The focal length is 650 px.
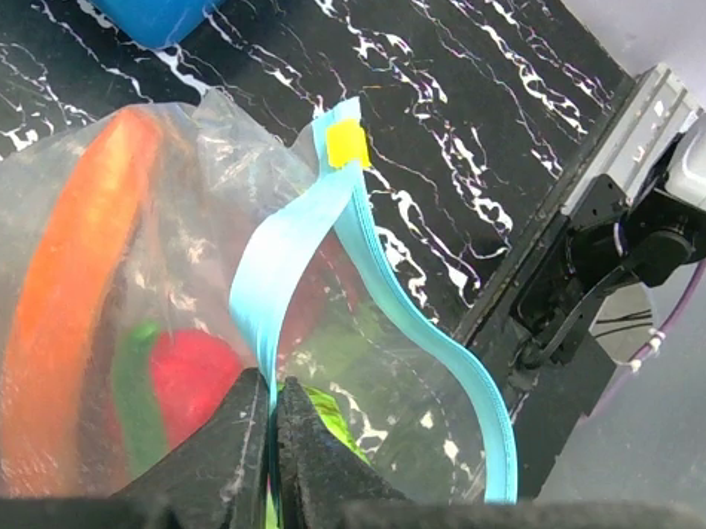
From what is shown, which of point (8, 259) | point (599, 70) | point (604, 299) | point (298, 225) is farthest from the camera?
point (599, 70)

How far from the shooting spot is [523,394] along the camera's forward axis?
539mm

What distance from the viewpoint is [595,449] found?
0.563 m

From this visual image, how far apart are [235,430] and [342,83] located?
0.472 m

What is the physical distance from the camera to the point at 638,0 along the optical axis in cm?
71.9

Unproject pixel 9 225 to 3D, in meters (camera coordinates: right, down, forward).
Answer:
(-0.207, -0.024, 0.368)

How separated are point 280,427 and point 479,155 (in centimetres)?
51.6

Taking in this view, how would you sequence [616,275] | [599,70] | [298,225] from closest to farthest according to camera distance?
[298,225] → [616,275] → [599,70]

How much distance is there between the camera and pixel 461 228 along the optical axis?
558mm

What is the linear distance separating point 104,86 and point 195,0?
0.094m

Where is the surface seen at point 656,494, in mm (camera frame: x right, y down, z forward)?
(265, 203, 584)

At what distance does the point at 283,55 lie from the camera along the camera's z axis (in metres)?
0.517

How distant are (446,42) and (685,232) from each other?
267 millimetres

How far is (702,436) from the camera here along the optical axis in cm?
63.6

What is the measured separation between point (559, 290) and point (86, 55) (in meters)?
0.422

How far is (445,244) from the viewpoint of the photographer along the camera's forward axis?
0.544 m

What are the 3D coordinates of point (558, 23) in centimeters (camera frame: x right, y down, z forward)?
(20.8, -24.7, 70.1)

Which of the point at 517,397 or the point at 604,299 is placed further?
the point at 604,299

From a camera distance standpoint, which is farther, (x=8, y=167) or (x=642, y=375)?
(x=642, y=375)

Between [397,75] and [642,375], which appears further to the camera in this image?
[642,375]

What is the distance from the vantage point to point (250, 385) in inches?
4.88

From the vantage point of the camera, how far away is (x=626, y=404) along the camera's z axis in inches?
23.47

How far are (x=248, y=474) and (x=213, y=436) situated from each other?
0.052 ft
